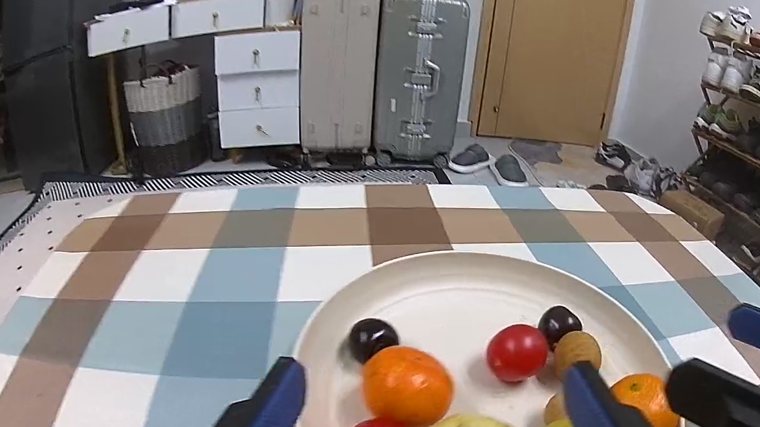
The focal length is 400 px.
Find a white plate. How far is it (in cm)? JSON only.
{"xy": [446, 302], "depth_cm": 24.8}
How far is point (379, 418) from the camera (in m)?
0.150
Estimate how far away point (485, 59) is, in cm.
187.6
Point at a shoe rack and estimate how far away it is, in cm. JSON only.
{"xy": [741, 217], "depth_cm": 117.2}
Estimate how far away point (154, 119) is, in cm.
120.3
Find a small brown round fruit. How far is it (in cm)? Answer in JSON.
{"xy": [575, 345], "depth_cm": 19.4}
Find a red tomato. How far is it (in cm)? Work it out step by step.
Location: (518, 351)
Edge pixels: (491, 370), (543, 335)
Size in pixels = √((543 - 491)² + (370 - 335)²) = 63 px
Physical size ≈ 3.2 cm
Depth = focal length · physical size / size in pixels = 400 · 3.2 / 63 = 20.3 cm
